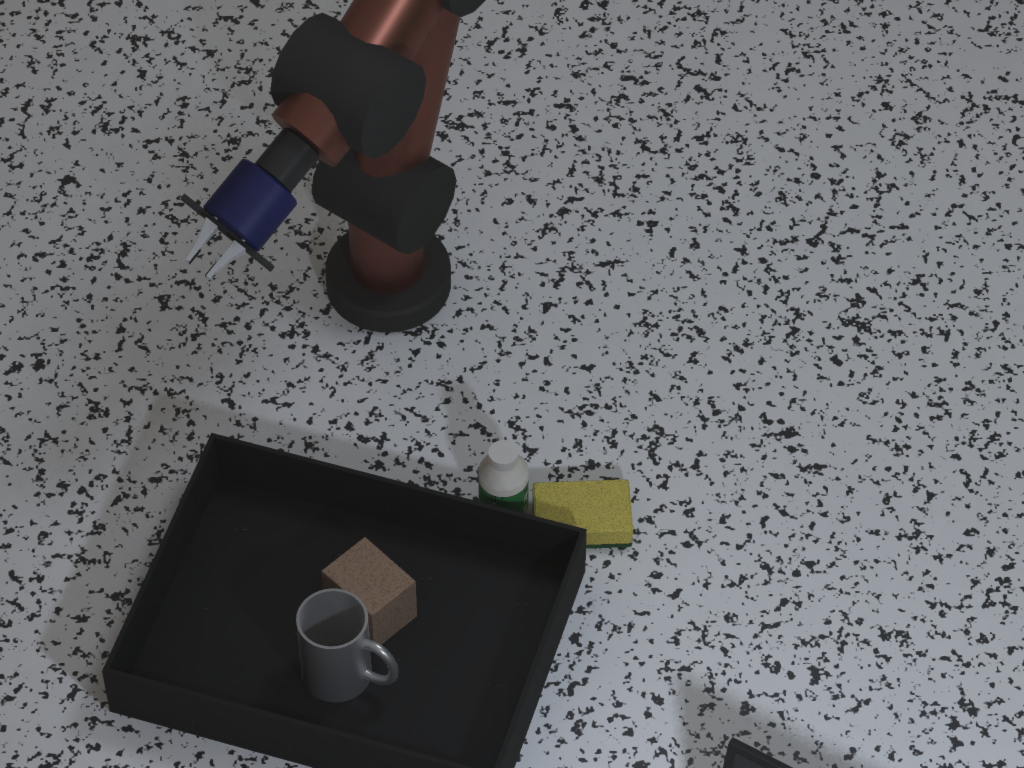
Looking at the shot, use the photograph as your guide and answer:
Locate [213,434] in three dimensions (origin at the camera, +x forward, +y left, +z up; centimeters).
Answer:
(327.8, 30.5, -5.2)

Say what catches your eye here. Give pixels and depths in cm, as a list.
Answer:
- mug (338, 646): 309.3 cm
- sponge (589, 509): 327.4 cm

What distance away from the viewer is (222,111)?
11.961 ft

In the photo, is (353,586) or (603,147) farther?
(603,147)

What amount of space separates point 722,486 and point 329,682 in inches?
18.81

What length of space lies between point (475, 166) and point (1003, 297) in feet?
1.981

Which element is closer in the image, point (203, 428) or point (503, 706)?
point (503, 706)

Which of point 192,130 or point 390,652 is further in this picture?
point 192,130

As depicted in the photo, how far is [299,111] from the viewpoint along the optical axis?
308.9 centimetres

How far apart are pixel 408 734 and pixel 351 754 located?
0.274ft

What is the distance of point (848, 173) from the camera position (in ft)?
11.777

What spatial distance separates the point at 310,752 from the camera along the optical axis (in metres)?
3.105

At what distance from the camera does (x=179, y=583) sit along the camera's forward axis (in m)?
3.254

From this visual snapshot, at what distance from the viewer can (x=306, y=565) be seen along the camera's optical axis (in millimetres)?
3267

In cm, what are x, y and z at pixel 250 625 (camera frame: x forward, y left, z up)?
(322.3, 26.3, -24.2)

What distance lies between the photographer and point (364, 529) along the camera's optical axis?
10.807ft

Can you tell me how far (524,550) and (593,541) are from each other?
0.235 ft

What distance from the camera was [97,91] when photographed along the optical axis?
12.021 ft
